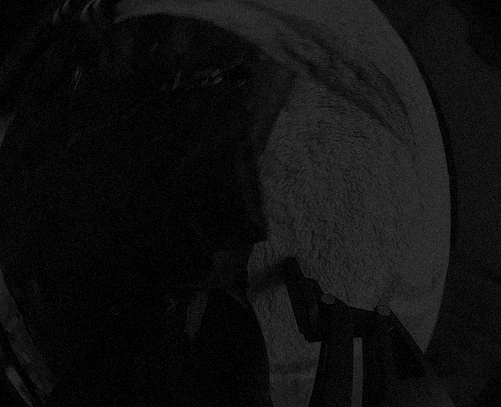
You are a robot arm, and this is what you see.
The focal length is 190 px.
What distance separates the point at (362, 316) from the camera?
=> Roughly 6.5 cm.
